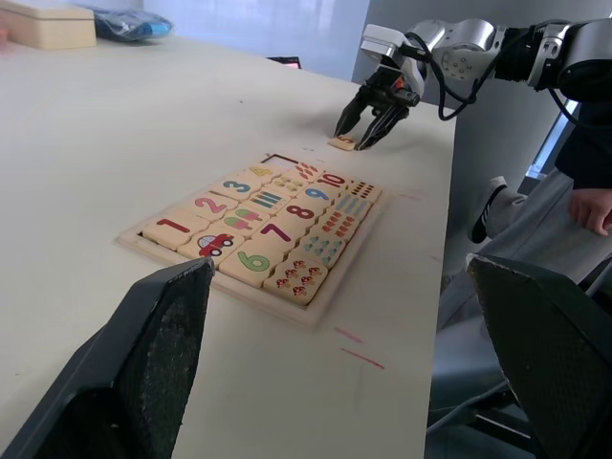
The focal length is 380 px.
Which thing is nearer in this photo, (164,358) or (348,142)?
(164,358)

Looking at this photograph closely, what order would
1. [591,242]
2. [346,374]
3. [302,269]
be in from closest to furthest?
[346,374] < [302,269] < [591,242]

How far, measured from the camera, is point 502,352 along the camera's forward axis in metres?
0.09

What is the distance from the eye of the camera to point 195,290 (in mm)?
86

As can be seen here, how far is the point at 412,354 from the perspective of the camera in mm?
192

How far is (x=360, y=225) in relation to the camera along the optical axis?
0.29 m

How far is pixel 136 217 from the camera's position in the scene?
0.24 m

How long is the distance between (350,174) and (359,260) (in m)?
0.15

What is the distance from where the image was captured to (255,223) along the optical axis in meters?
0.26

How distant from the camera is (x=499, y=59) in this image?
42.9 centimetres

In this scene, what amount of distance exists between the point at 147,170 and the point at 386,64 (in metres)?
0.30

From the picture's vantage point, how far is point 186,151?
1.131 feet

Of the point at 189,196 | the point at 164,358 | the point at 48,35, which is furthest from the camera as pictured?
the point at 48,35

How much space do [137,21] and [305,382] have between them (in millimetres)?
721

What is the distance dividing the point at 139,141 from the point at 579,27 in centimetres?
46.3

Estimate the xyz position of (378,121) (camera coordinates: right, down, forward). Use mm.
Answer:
(87, -127, 452)

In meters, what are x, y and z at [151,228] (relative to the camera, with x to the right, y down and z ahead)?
(-0.094, 0.000, 0.231)

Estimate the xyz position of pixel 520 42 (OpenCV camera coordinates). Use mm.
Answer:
(241, -208, 418)

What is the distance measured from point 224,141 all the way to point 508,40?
339mm

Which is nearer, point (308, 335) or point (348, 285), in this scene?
point (308, 335)

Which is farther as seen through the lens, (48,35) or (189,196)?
(48,35)

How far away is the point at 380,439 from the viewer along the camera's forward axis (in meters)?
0.15

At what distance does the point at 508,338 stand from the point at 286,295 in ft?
0.44
